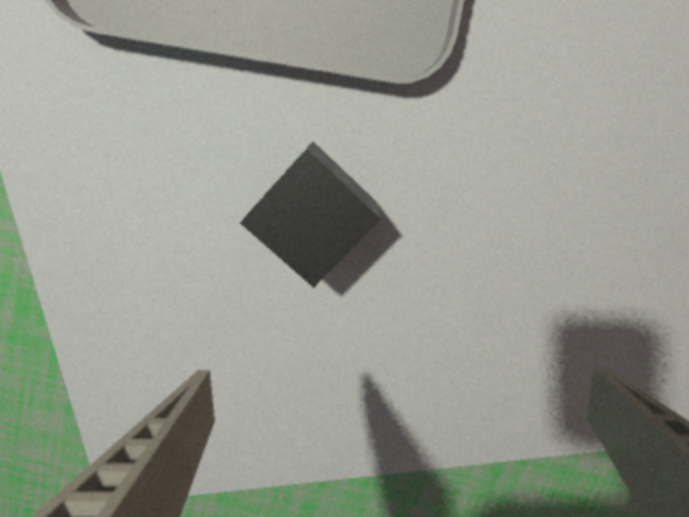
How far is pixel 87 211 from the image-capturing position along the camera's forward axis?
0.30m

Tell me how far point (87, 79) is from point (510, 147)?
0.21 metres

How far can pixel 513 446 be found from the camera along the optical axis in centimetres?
33.9

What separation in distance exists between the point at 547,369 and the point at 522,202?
0.324 feet

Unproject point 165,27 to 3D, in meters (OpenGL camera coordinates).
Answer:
(-0.083, 0.107, -0.277)

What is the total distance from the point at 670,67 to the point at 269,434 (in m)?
0.29

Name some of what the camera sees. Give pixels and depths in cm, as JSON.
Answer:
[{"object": "block", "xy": [313, 215], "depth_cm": 25.8}]

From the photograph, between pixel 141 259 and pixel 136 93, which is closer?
pixel 136 93

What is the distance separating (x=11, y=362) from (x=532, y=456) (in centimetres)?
30.6

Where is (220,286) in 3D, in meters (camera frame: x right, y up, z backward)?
(-0.067, -0.015, -0.314)

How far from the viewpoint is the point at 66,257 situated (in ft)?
1.02

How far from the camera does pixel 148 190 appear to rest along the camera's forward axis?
30.1 centimetres

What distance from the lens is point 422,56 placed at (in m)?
0.28

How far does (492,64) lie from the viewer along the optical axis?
0.928ft

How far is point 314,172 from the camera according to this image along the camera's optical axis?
0.830ft

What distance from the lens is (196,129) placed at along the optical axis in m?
0.29

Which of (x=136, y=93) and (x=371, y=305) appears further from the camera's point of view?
(x=371, y=305)
